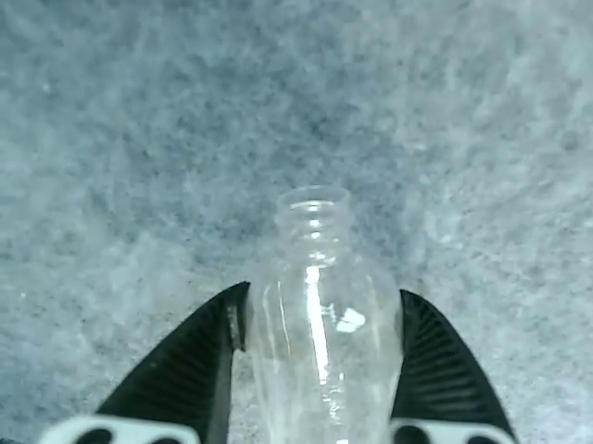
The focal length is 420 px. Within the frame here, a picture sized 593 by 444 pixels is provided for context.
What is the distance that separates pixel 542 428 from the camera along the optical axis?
15.1 centimetres

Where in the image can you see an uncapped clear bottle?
[321,323]

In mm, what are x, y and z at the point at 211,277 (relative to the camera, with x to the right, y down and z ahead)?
(-30, 17, 131)

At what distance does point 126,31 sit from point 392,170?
74 millimetres

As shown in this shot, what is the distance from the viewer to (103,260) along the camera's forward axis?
0.430 ft

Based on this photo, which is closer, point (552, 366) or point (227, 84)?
point (227, 84)

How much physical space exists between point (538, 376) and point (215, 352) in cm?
10.9

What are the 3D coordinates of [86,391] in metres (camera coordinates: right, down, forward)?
(-0.084, 0.064, 0.159)

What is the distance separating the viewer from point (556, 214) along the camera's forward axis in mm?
113

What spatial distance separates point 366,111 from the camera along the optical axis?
10.4cm

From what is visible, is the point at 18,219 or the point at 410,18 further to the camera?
the point at 18,219

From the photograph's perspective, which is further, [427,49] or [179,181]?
[179,181]

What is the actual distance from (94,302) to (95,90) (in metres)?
0.070

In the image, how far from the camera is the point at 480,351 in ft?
0.449

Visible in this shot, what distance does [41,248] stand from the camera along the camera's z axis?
0.131m

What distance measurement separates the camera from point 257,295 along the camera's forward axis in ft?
0.414

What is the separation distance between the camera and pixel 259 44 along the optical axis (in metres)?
0.099

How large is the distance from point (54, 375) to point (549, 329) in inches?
6.84
